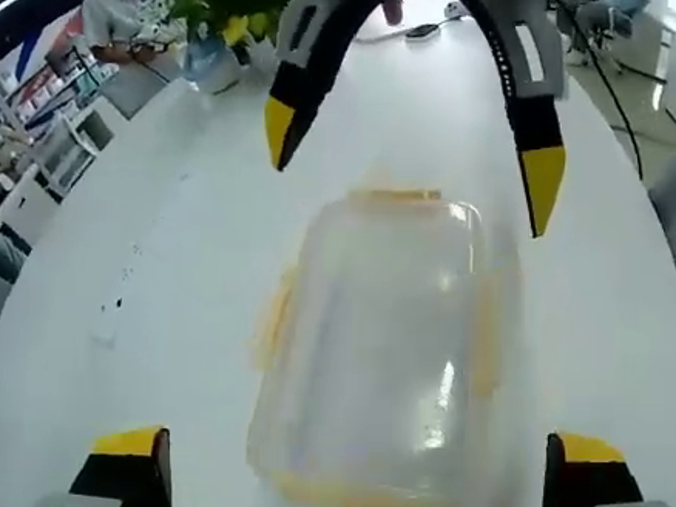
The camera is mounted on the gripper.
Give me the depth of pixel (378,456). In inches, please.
around 7 inches
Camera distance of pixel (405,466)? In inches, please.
around 6 inches
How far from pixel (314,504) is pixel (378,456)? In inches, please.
around 2 inches
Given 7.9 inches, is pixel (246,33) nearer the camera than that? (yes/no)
no
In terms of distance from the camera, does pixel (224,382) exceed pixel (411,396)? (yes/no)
yes
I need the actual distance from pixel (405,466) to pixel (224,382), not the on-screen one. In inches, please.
around 6 inches
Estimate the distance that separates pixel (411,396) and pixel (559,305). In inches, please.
around 5 inches
